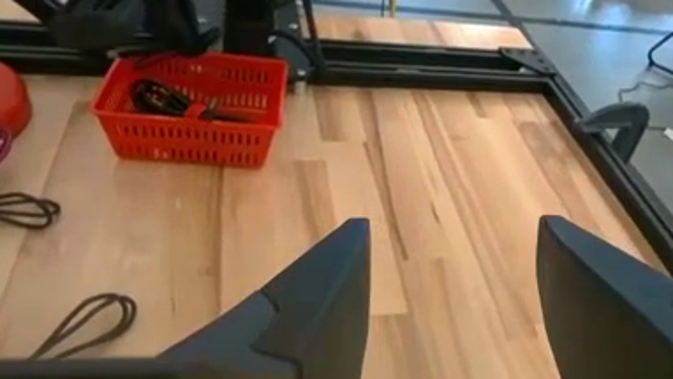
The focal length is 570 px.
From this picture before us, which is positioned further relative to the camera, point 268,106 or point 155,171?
point 268,106

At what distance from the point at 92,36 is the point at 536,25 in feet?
9.596

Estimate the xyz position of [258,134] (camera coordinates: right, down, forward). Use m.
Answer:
(-0.065, -0.047, 0.491)

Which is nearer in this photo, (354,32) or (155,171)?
(155,171)

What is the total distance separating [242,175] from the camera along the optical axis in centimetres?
51.8

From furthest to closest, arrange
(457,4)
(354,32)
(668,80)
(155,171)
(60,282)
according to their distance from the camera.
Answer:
(457,4)
(668,80)
(354,32)
(155,171)
(60,282)

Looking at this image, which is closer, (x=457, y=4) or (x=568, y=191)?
(x=568, y=191)

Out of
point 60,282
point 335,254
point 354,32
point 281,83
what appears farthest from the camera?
point 354,32

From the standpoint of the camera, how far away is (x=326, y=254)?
0.283ft

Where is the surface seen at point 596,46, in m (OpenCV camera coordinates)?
(1.369, -0.749, 2.821)

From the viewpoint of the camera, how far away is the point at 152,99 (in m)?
0.537

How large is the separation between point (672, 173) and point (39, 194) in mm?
2181

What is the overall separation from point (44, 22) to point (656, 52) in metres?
3.109

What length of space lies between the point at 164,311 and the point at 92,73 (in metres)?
0.304

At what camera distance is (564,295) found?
90 mm

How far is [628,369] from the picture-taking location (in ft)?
0.232

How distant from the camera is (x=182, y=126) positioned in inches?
18.95

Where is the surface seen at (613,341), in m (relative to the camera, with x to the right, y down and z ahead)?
(0.037, 0.020, 0.075)

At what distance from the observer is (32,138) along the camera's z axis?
52.3 centimetres

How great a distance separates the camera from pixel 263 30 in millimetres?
599

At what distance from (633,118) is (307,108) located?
1.213 feet

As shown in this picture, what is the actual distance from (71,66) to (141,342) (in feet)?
1.083

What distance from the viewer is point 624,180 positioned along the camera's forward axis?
0.557 meters
